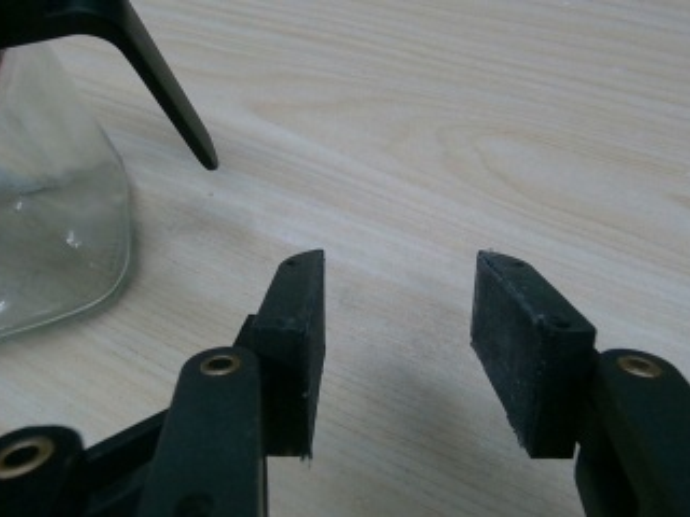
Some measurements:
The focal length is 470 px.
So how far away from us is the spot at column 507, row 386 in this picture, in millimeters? Around 82 millimeters.
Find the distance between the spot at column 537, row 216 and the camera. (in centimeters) Roughly 15.3 centimeters from the viewpoint.
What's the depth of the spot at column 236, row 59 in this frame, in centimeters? Looks like 20.8 centimeters.
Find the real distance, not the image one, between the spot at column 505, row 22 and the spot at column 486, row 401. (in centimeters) I get 17.7 centimeters.
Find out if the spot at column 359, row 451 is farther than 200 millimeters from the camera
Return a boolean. false
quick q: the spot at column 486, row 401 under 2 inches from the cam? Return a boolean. false
